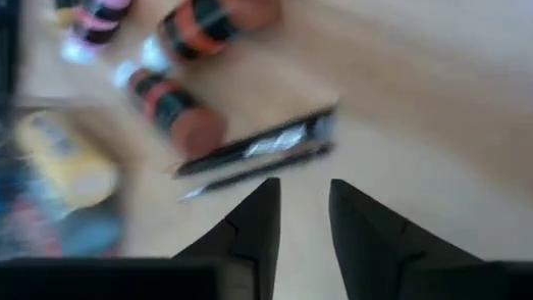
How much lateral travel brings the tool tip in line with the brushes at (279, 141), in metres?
left: 0.008

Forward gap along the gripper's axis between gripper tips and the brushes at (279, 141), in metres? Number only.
0.072

